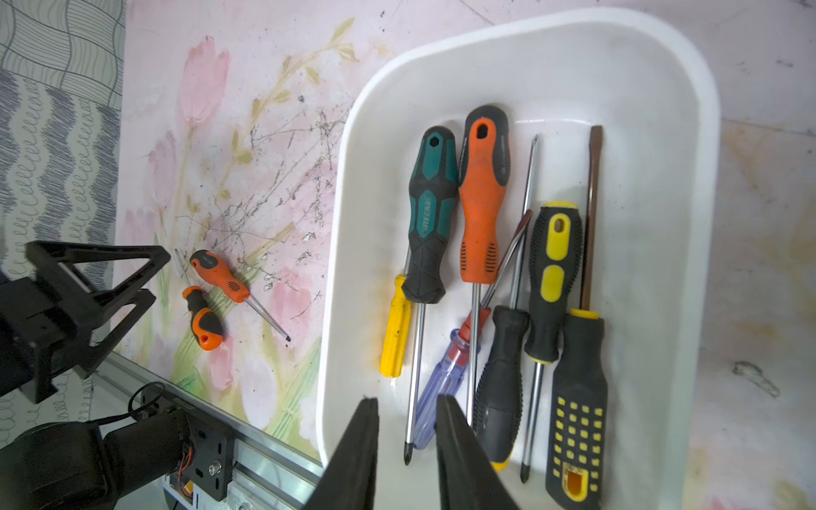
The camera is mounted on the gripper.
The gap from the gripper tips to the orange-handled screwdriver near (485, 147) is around 14 cm.
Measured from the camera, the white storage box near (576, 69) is 14 cm away.
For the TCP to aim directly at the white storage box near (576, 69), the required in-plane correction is 8 cm to the right and 10 cm up.
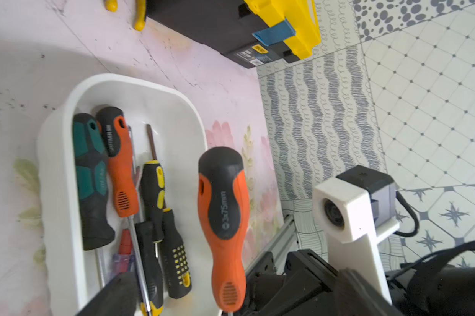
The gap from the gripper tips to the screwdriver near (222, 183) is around 4 cm.
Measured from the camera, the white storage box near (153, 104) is 29 cm away.
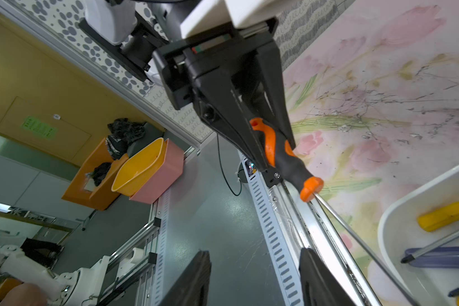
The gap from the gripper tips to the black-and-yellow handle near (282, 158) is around 7 cm.
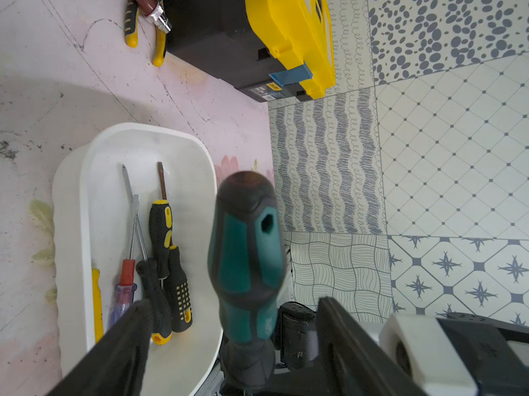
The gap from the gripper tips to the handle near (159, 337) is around 22 cm.
